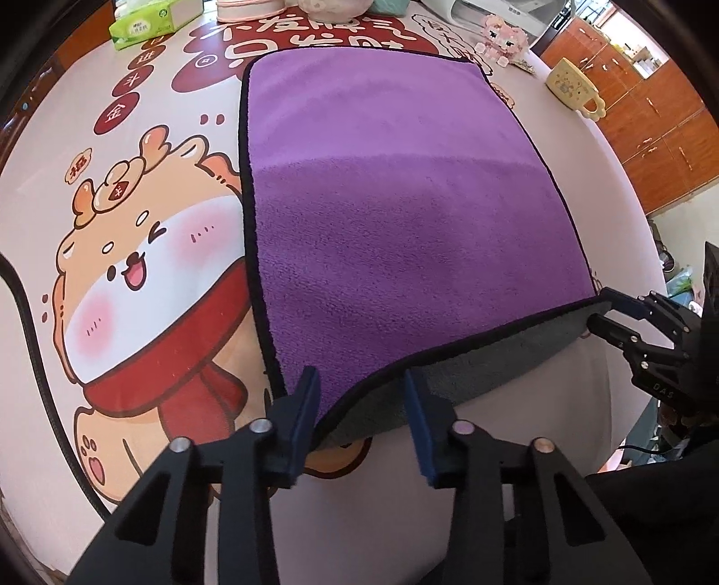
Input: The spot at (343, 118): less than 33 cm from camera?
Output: yes
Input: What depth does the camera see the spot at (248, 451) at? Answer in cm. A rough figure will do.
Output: Roughly 7 cm from the viewpoint.
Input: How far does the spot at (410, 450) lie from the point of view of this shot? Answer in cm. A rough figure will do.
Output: That's 14 cm.
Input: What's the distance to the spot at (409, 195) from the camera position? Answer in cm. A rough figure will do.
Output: Somewhere near 17 cm.
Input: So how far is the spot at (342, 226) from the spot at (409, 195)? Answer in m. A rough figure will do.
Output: Straight line: 0.05 m.
